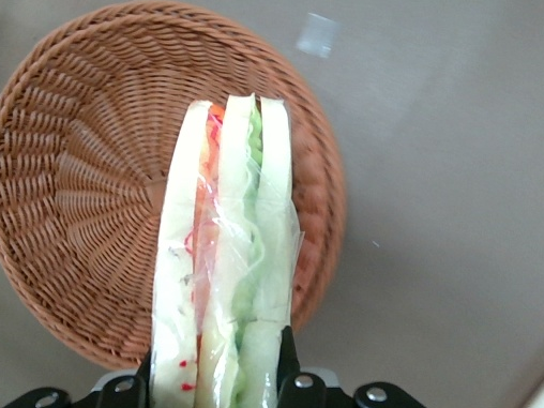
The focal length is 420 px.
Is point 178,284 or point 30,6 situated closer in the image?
point 178,284

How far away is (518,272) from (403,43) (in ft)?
0.674

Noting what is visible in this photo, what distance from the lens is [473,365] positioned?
0.362 metres

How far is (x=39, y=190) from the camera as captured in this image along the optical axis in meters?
0.359

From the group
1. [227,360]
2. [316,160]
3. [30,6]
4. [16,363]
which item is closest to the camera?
[227,360]

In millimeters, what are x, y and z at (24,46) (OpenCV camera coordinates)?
(-226, -144, 363)

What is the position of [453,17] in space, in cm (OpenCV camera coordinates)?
(13.8, -14.2, 31.8)

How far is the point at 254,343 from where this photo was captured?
12.4 centimetres

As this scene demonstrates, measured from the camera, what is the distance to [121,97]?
0.348 metres

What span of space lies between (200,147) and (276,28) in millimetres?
231

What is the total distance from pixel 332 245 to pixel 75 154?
9.33 inches

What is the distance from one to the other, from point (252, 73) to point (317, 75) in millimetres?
61

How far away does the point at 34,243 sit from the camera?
354mm

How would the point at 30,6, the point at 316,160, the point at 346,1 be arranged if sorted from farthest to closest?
the point at 30,6 > the point at 346,1 > the point at 316,160

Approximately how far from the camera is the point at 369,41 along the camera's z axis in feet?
1.076

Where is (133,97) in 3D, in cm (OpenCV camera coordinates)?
(-11.9, -9.1, 34.7)

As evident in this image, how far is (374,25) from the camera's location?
12.82 inches

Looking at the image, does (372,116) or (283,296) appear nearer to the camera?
(283,296)

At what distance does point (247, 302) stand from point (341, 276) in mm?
248

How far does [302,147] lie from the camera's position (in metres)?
0.304

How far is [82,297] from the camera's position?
1.198 feet

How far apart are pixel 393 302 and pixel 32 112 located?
13.47 inches
